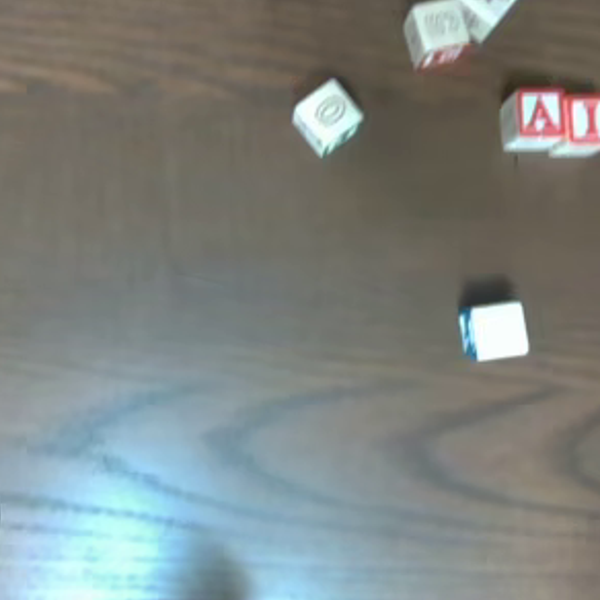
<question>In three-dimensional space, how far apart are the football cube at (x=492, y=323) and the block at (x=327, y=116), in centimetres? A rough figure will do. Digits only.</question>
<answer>16</answer>
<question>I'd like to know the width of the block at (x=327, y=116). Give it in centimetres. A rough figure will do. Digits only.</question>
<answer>4</answer>
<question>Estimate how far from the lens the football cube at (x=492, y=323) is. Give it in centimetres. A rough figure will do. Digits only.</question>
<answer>39</answer>
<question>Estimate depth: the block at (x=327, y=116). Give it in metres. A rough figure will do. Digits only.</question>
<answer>0.40</answer>
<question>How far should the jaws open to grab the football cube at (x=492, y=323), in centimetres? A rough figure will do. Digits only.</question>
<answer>4</answer>
